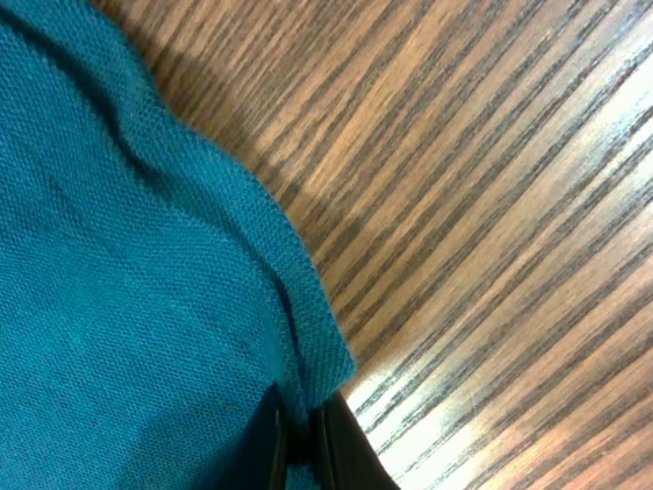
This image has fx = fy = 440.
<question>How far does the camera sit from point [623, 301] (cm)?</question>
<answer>8.7 cm or so.</answer>
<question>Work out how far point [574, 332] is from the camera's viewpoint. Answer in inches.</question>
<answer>3.5 in or so.</answer>
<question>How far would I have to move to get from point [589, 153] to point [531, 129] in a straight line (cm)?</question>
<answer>Estimated: 1.1 cm.</answer>
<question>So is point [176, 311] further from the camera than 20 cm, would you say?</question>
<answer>No.</answer>
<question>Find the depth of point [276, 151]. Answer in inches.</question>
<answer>Roughly 3.3 in.</answer>
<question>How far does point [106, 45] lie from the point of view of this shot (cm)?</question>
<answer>Around 7.7 cm.</answer>
